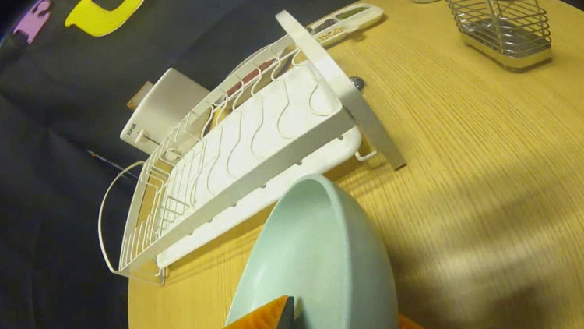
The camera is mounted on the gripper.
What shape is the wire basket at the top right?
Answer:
It is roughly rectangular, like a small open box.
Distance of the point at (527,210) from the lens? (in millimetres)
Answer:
about 100 mm
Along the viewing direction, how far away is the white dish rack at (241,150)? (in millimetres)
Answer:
about 357 mm
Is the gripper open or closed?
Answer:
Closed on an object
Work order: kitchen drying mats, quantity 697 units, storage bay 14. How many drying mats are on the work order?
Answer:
The work order lists 697 units.
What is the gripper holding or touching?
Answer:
The gripper is holding a pale green bowl or dish.
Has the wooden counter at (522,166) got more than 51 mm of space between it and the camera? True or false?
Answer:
true
